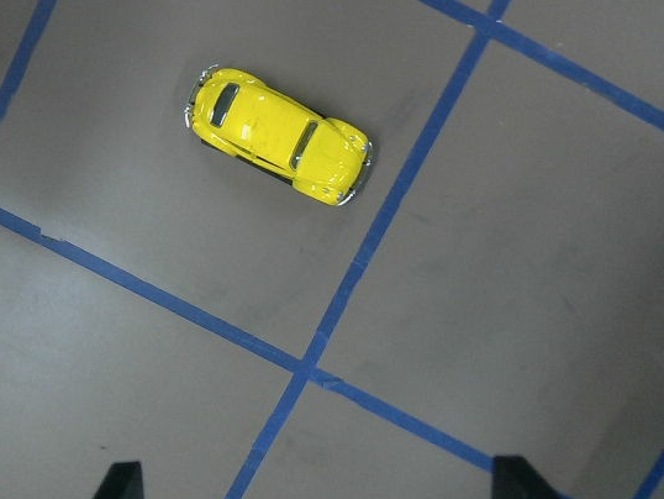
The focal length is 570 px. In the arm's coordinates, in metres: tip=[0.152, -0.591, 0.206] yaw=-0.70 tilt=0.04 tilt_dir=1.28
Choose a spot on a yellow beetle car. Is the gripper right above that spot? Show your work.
Yellow beetle car: pixel (237, 115)
Where the gripper would land: (297, 330)
Offset right in the image: about -0.032 m
Offset up in the image: about 0.130 m
Image right, in the arm's axes = (cos(yaw), sin(yaw)) = (cos(-0.70), sin(-0.70)) = (0.765, -0.644)
Image up, in the arm's axes = (-sin(yaw), cos(yaw)) = (0.644, 0.765)
Move = offset right * image right + offset up * image up = -0.032 * (0.765, -0.644) + 0.130 * (0.644, 0.765) = (0.059, 0.120) m
Target = tip + move = (0.152, -0.591) + (0.059, 0.120) = (0.211, -0.471) m
Length of the move = sqrt(0.059^2 + 0.120^2) = 0.134 m
Lined up (within 0.02 m)? 0.134 >= 0.02, so no
